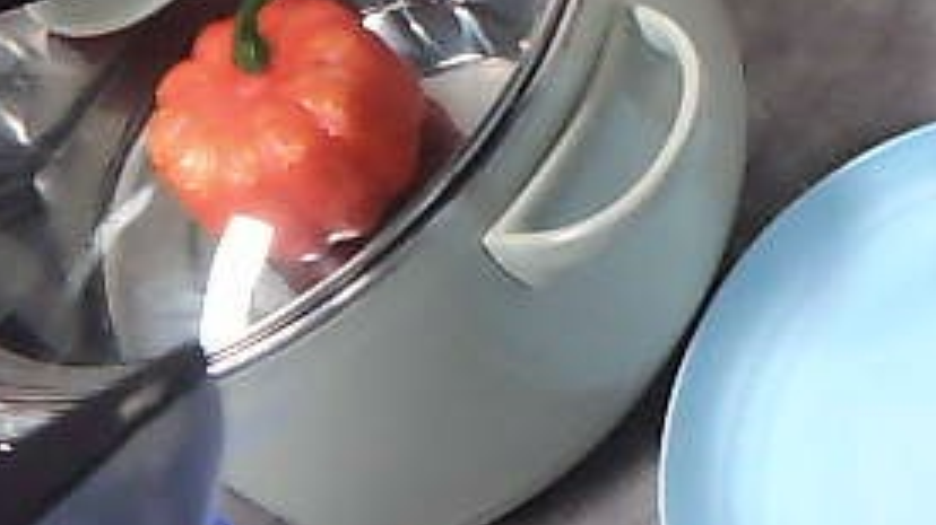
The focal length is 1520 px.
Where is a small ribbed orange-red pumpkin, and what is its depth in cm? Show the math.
Location: (283, 123)
Edges: (201, 223), (378, 36)
Apparent size = sqrt((378 - 201)^2 + (223 - 36)^2) = 257 px
True size ≈ 7.3 cm
Distance = focal length * true size / apparent size = 1520 * 7.3 / 257 = 43.2 cm
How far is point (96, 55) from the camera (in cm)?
49.8
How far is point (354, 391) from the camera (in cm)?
36.3
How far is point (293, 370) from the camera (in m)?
0.35
